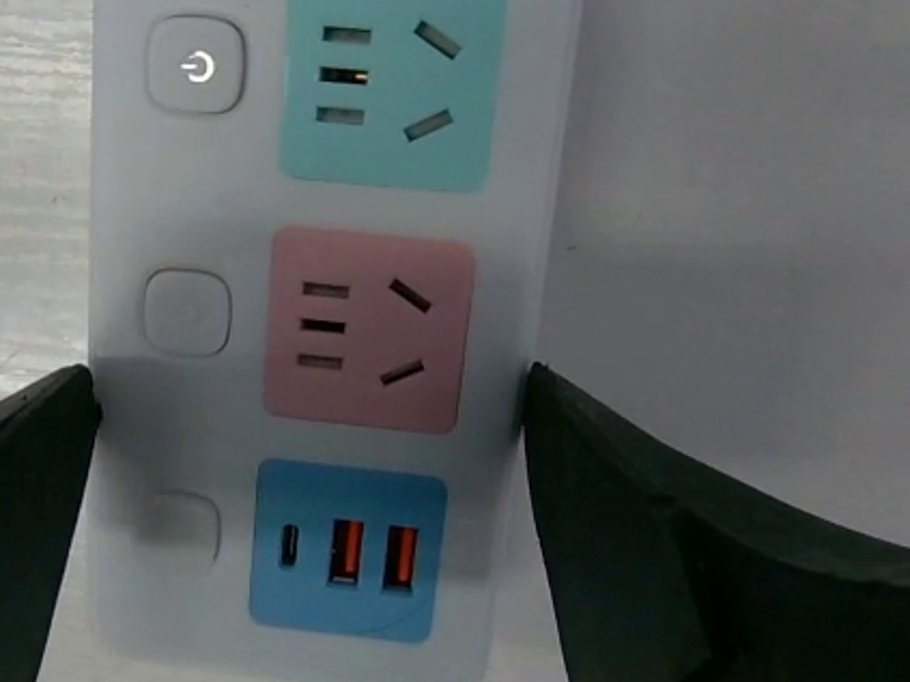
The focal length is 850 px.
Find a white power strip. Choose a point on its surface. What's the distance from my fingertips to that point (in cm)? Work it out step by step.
Where the fingertips would meet: at (305, 389), depth ≈ 14.9 cm
White power strip: at (340, 201), depth ≈ 13.1 cm
Forward = object depth − fingertip depth = 13.1 − 14.9 = -1.8 cm
Right of the fingertips ≈ 0.6 cm
Down from the fingertips ≈ -3.1 cm
Straight-line distance = √(forward² + right² + down²) = √((-1.8)² + 0.6² + (-3.1)²) = 3.6 cm
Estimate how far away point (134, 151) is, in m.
0.132
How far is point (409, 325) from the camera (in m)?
0.135
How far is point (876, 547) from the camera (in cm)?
7.5
